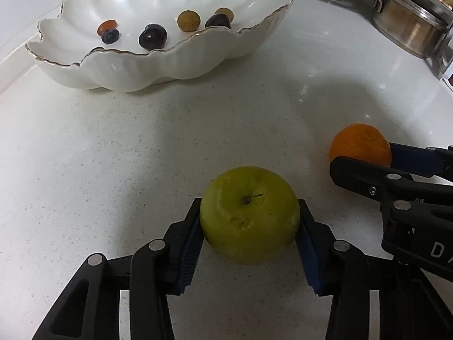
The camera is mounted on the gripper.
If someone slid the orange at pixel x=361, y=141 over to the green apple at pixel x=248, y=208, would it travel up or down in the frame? Down
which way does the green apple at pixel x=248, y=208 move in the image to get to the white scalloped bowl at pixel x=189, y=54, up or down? Up
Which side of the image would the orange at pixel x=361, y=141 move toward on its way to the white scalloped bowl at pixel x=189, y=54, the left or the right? Left
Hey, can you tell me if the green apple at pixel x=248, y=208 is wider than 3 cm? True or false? True
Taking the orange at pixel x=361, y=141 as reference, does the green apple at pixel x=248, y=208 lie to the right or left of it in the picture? Left
